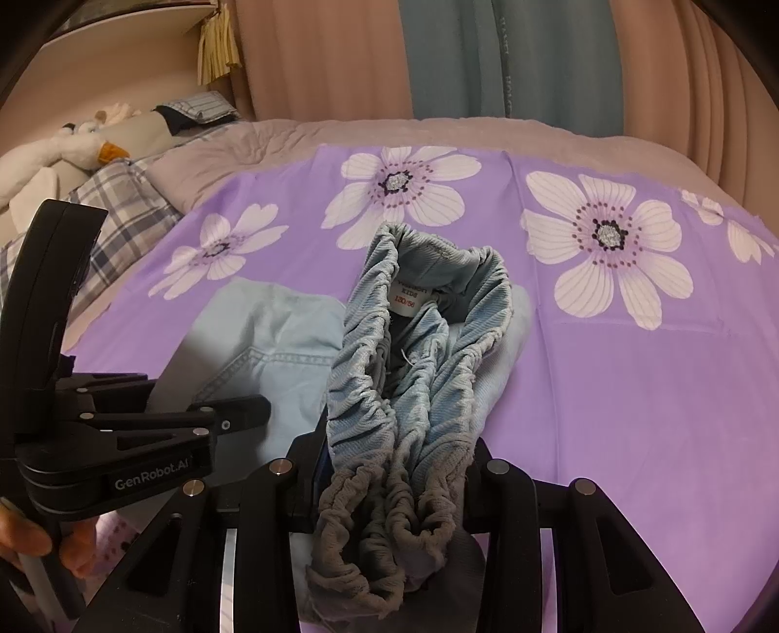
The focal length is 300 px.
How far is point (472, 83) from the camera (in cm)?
83.9
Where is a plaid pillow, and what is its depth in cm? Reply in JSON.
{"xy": [141, 216], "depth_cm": 51.6}
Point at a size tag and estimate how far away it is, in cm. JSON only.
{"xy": [407, 297], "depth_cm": 12.1}
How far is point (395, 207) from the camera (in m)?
0.329
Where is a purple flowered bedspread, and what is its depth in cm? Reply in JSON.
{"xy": [645, 381], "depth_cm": 14.8}
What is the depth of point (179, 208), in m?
0.585
